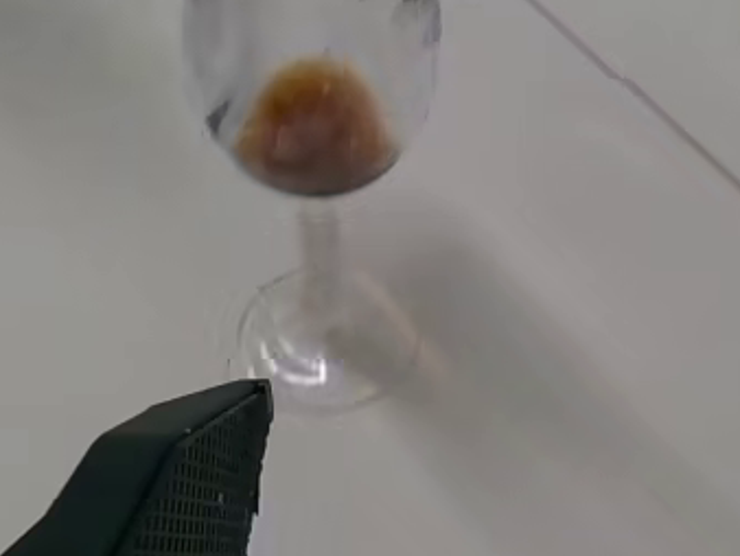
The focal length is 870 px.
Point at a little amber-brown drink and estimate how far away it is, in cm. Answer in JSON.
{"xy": [309, 132], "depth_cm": 22.8}
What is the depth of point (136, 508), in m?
0.067
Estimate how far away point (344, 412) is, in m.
0.310
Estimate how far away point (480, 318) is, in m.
0.341
